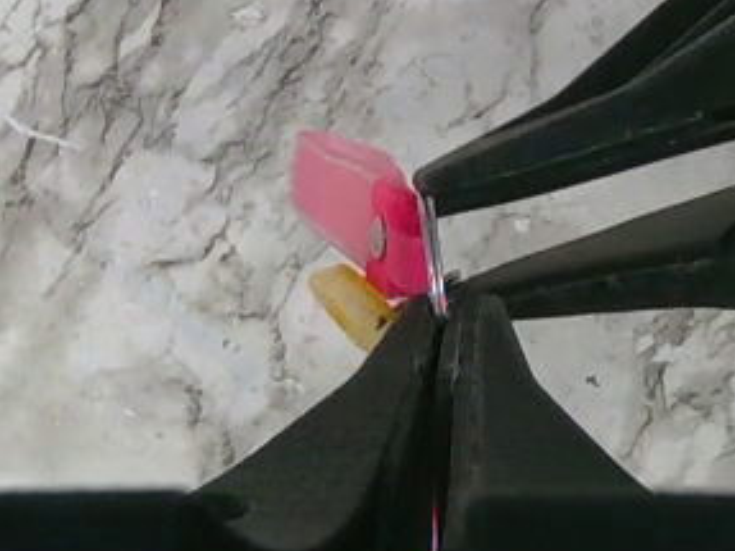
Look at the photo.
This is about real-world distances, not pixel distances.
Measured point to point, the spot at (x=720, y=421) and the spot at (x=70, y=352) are 24.4 cm apart.
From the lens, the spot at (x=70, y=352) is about 35.9 cm away.
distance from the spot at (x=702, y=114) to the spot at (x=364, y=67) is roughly 23.7 cm
